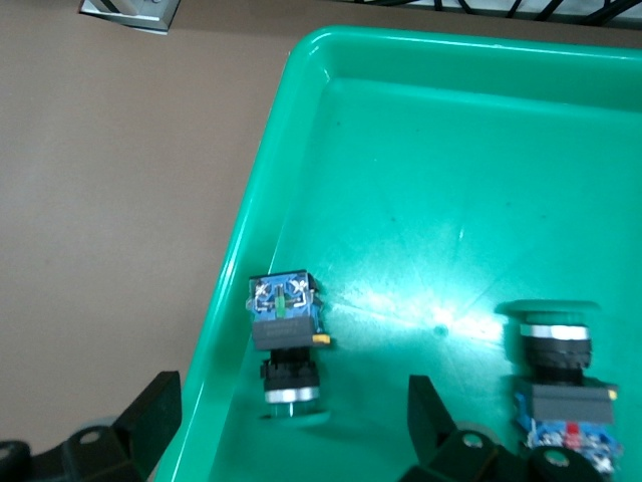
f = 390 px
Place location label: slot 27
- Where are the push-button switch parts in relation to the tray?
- In the tray
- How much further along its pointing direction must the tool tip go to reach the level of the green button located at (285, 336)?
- 1.4 in.
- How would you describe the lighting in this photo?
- The scene is well lit, with a bright glare reflecting off the shiny surface.
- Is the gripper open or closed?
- Open
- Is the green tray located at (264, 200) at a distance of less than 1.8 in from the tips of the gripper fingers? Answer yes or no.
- No.
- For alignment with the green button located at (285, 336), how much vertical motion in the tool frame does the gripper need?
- Up 0.3 in.
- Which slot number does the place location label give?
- The label gives slot 27.
